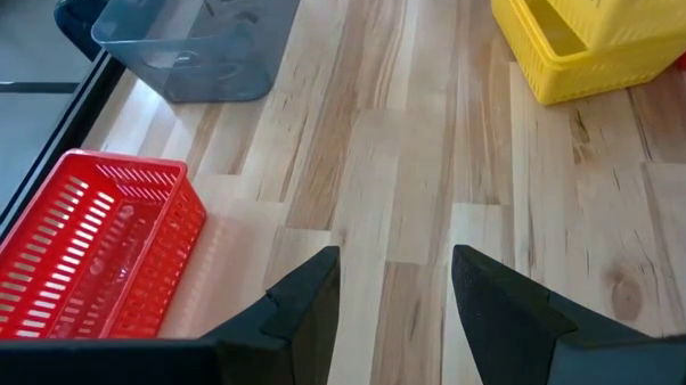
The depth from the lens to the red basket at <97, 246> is 30cm.
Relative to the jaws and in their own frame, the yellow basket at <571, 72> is 13cm right, 5cm up and 17cm forward.
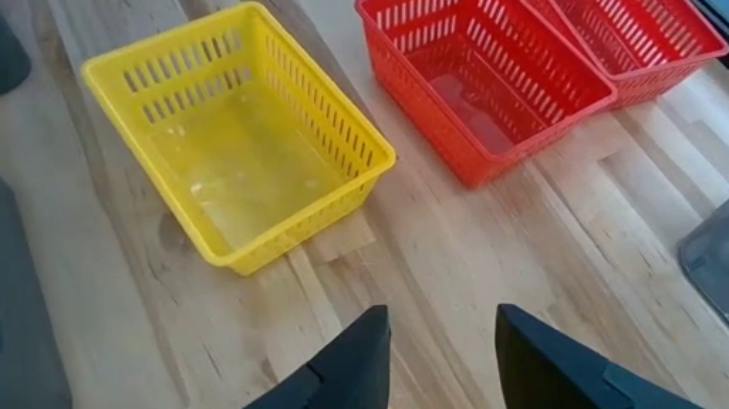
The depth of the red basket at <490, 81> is 36cm.
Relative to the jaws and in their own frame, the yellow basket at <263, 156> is 10cm left, 0cm up and 21cm forward.
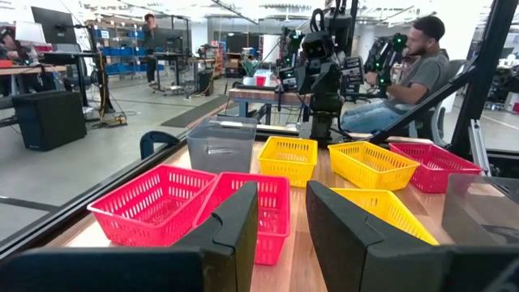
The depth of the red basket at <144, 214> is 41cm.
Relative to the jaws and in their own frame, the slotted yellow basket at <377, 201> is 17cm right, 16cm down and 26cm forward.
